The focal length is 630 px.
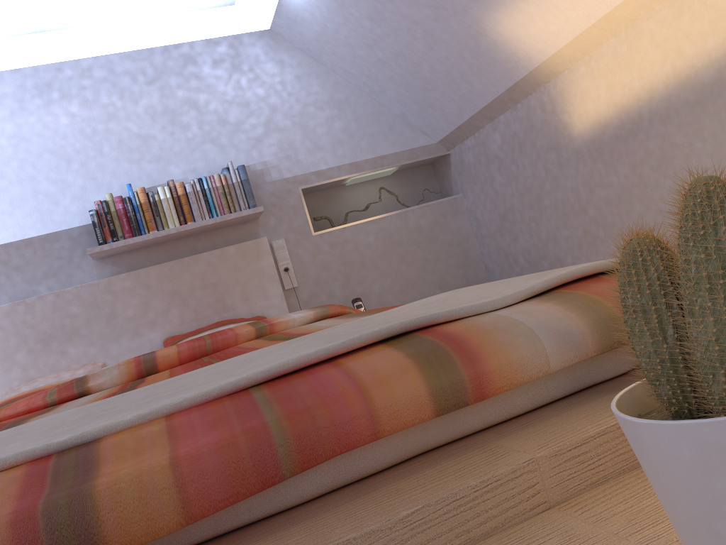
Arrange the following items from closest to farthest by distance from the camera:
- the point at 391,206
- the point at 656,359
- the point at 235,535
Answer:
the point at 656,359 → the point at 235,535 → the point at 391,206

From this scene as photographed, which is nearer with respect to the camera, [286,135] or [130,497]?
[130,497]

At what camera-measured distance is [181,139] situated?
355cm

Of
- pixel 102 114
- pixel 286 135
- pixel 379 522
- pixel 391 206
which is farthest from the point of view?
pixel 391 206

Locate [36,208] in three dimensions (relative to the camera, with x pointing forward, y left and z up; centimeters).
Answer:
(330, 171, 34)

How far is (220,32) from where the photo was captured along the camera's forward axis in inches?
145

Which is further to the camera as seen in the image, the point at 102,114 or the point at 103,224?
the point at 102,114

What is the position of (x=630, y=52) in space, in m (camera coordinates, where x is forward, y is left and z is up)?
(2.47, -1.05, 0.86)

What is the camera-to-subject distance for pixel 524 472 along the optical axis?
623mm

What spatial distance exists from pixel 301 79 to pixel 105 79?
110cm

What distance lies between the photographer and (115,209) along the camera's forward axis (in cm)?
325

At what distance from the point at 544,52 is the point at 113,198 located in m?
2.22

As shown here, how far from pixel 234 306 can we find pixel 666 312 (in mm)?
3148

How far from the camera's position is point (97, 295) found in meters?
3.25

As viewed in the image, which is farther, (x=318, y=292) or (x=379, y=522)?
(x=318, y=292)

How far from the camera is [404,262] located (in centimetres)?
386

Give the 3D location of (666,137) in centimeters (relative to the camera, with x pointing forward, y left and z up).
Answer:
(242, -117, 52)

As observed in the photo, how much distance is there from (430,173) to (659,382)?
12.9ft

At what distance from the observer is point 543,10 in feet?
8.47

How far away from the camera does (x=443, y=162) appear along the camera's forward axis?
163 inches

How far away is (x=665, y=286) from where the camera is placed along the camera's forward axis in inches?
17.1

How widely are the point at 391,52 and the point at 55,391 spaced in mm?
2325

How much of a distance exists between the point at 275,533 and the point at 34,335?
9.69ft
